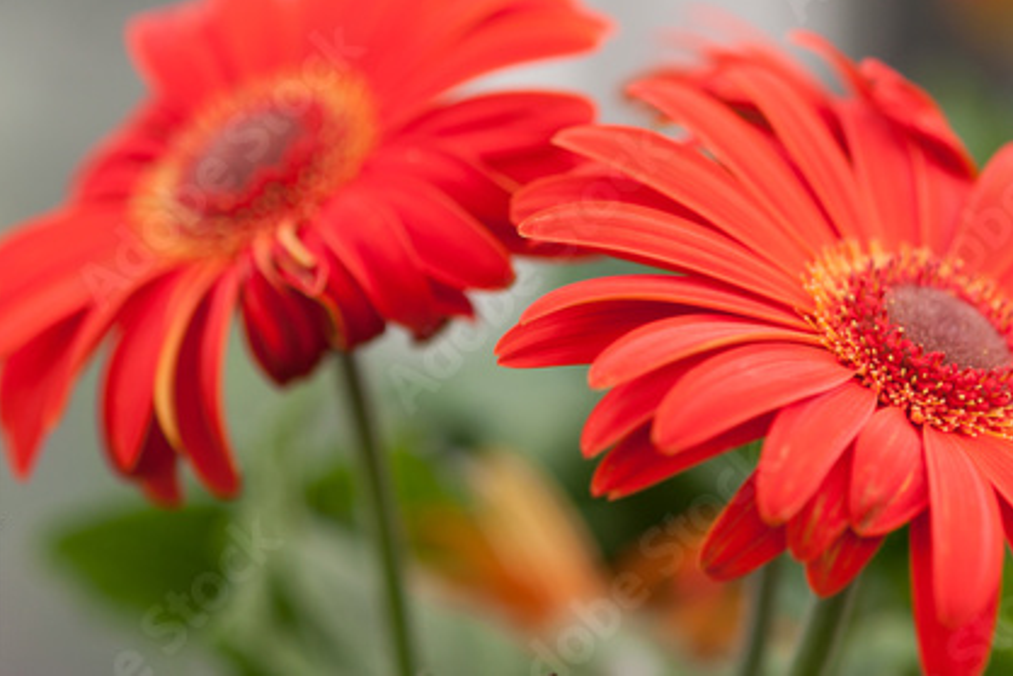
how far away is the narrow red petal at (662, 245) from the camera in this shot
[meters] Leave out the unit.
=> 0.173
Give me the depth of the flower center disc at (939, 342). [meters] Leave out the unit.
=> 0.188
If I'm looking through this camera, how far away is the point at (929, 216) (meters)? Leave out the unit.
=> 0.196
Camera-to-point at (781, 151) range (meters)? Leave out the unit.
=> 0.191
Is the point at (735, 546) farther from the camera than the point at (20, 430), or is it the other way around?
=> point at (20, 430)
The narrow red petal at (662, 245) to the flower center disc at (939, 342), how far (meters)? Leave out the unit.
=> 0.034
I want to know how far the point at (20, 430) is from the point at (781, 151). [meters] Leave out the unit.
=> 0.084
